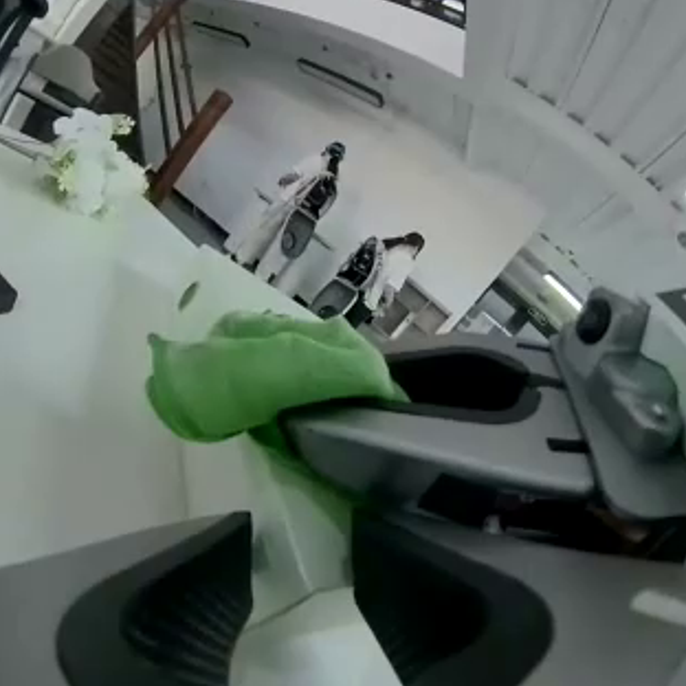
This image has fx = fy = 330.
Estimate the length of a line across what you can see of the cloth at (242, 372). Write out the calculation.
Actual size ~ 8.1 cm
Edge pixels: (145, 393), (373, 345)
Size in pixels = sqrt((373 - 145)**2 + (393 - 345)**2) = 233 px
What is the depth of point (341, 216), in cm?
352.8
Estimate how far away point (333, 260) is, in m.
3.57
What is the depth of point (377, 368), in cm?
11.6
